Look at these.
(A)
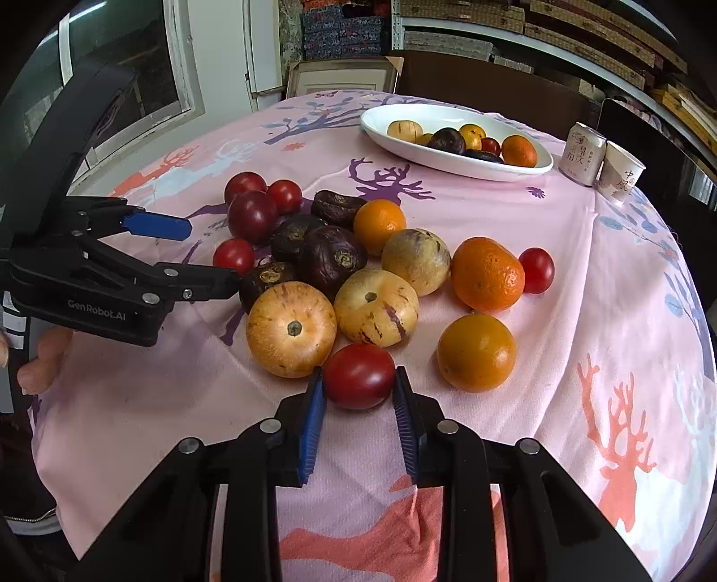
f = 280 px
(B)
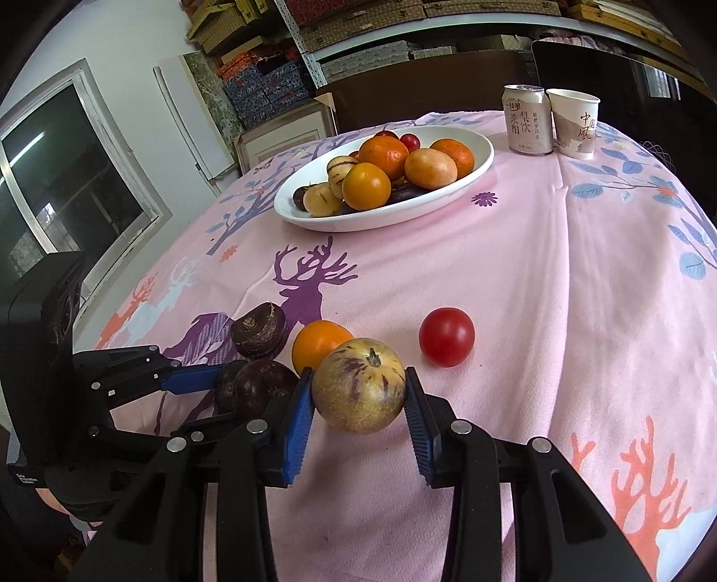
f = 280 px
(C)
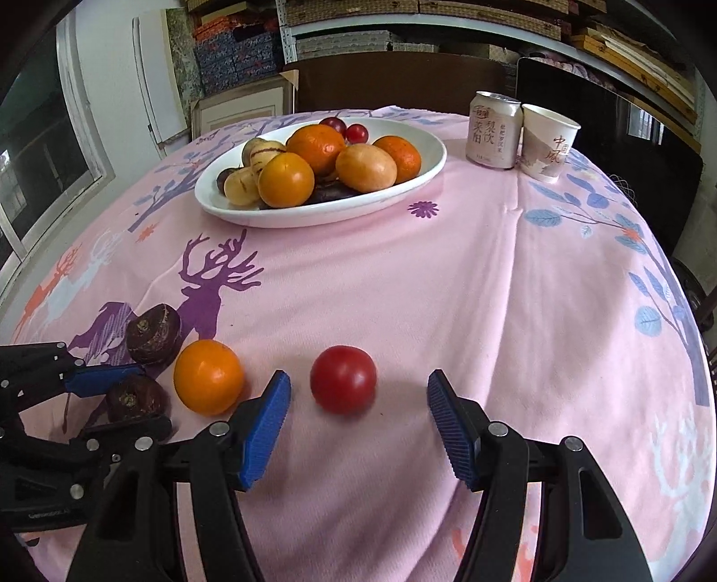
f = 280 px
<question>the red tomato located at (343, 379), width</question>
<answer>Around 2.9 centimetres across.</answer>
